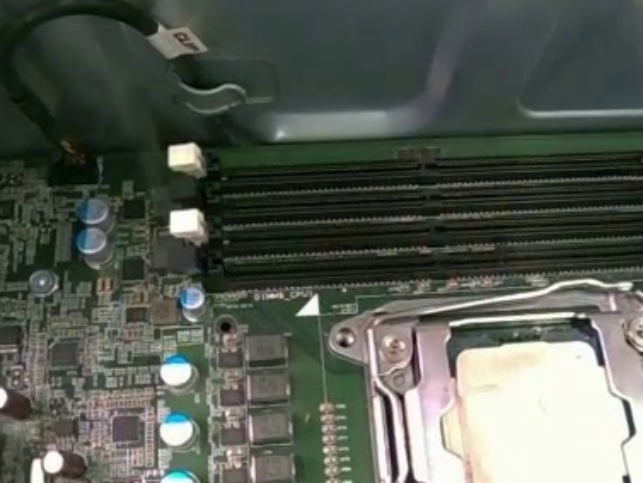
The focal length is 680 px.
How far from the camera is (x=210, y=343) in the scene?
0.596 feet

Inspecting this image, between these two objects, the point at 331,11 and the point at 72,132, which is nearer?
the point at 331,11

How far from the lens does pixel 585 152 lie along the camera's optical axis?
211 millimetres

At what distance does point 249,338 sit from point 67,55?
0.272 ft

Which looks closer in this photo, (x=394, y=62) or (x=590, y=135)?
(x=394, y=62)

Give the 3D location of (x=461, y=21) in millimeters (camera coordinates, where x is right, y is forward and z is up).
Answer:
(35, 172, 54)

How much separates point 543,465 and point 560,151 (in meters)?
0.097

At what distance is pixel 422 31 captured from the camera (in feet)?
0.572

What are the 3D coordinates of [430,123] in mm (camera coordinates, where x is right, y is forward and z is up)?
(33, 209, 36)

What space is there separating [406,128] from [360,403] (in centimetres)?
8.6

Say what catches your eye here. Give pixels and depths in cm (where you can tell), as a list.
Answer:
- silvery cpu cover [415, 424]: 17.0 cm
- looped black cable [77, 7]

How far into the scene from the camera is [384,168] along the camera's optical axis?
20.4cm

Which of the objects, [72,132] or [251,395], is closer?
[251,395]

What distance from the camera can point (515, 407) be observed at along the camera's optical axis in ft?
0.560

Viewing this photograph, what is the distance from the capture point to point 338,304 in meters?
0.188

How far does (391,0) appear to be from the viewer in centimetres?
16.4

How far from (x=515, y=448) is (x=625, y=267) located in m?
0.066

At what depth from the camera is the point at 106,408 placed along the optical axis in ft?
0.569
